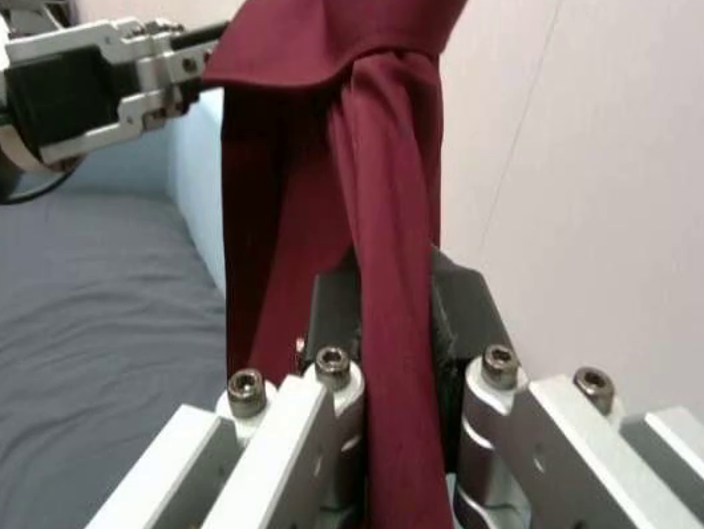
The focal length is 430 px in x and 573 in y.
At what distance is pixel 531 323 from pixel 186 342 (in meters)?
0.616

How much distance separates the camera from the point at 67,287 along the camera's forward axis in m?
0.864

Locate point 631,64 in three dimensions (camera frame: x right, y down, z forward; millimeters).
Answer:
(352, -189, 543)

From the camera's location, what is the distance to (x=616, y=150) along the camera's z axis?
565mm

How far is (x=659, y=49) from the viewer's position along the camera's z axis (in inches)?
20.48

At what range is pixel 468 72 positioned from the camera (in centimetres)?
72.4

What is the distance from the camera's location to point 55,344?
77.1 cm

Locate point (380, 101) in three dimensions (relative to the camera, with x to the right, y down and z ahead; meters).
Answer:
(0.008, -0.032, 0.115)

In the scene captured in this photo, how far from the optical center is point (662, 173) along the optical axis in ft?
1.737

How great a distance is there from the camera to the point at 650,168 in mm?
539

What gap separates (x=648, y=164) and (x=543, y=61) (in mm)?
179

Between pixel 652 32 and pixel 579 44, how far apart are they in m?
0.085

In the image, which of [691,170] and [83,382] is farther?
[83,382]

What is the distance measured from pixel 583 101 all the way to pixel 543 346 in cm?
27.5

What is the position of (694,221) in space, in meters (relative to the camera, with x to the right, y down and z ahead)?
(0.406, -0.038, 0.510)

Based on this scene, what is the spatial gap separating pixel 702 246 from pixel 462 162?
34.8 centimetres

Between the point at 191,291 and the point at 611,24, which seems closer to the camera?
the point at 611,24

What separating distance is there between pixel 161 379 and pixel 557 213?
2.232 feet

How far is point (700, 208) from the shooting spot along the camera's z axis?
0.505 meters

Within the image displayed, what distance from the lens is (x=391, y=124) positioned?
115mm

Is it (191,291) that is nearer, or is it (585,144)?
(585,144)
